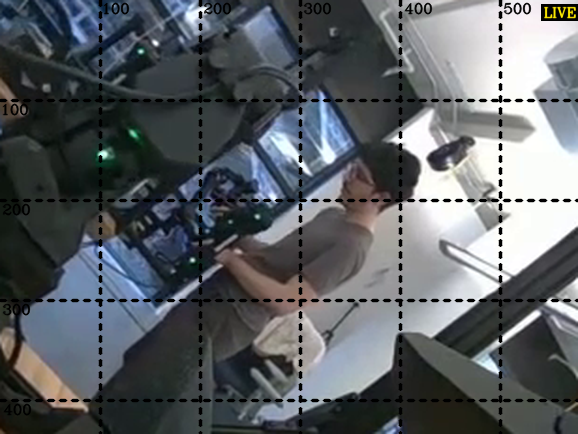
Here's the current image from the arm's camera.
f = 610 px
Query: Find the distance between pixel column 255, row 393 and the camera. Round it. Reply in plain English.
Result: About 3.4 m.
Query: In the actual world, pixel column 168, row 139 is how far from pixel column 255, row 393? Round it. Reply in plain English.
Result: Around 3.3 m, point to point.
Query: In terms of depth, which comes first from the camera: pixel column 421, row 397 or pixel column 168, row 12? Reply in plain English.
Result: It's pixel column 421, row 397.
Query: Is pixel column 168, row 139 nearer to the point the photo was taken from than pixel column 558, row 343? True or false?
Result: True
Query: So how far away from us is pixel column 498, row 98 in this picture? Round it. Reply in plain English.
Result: The camera is 4.5 m from pixel column 498, row 98.
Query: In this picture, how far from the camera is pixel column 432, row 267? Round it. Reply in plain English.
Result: I'd say 5.1 m.
